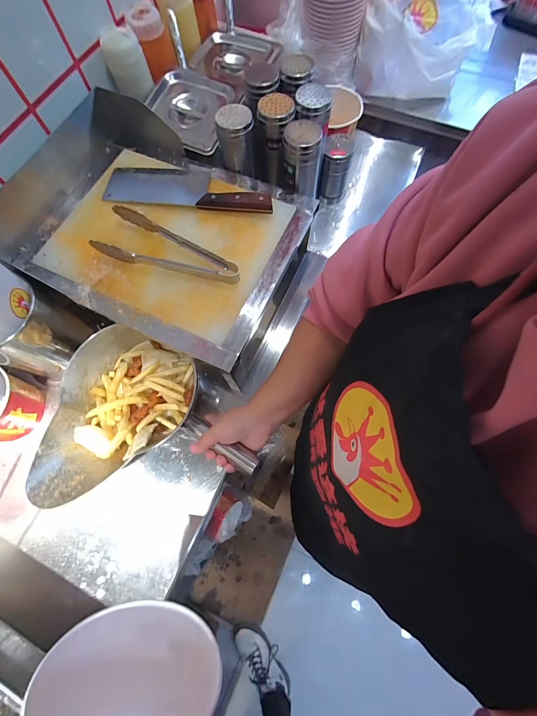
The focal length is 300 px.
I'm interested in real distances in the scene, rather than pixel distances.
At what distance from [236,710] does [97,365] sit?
45.49 inches

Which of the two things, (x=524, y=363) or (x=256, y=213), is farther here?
(x=256, y=213)

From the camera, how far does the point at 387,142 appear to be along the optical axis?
0.713 metres

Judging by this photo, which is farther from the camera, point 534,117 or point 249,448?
point 249,448

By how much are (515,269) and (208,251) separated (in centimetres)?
38.9

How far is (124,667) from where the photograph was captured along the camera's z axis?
26.5cm

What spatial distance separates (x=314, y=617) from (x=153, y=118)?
1490 mm

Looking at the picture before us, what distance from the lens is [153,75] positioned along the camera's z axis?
0.556 meters

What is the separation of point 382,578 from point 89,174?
0.728 meters

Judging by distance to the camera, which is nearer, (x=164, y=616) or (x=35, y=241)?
(x=164, y=616)

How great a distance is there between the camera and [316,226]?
65.2 cm

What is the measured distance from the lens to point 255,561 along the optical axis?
110.1cm

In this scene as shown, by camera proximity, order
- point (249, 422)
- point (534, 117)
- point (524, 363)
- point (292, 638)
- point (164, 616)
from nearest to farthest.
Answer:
1. point (524, 363)
2. point (534, 117)
3. point (164, 616)
4. point (249, 422)
5. point (292, 638)

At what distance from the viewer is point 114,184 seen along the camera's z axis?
0.527 meters

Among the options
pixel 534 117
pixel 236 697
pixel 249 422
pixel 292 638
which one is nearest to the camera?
pixel 534 117

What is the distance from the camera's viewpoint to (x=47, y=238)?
1.652 ft

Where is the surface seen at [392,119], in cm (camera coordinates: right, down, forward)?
(29.4, -56.6, 70.4)

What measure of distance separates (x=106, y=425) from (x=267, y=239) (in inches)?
15.44

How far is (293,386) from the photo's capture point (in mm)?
385

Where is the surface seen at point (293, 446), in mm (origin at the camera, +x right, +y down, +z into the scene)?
(71, 253, 847)

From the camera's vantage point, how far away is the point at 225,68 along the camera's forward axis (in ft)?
1.997

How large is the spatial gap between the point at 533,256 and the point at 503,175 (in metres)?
0.054

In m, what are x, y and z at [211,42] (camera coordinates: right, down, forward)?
(-0.119, -0.653, 0.613)
